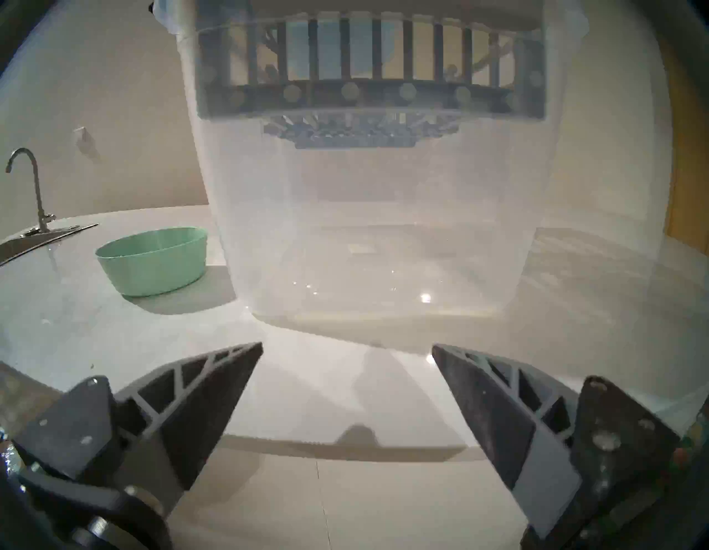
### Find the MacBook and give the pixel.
This photo doesn't show any MacBook.

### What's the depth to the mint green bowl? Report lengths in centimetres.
About 22.8 centimeters from the camera.

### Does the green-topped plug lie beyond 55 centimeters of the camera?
I can't tell, because I don't see any green-topped plug.

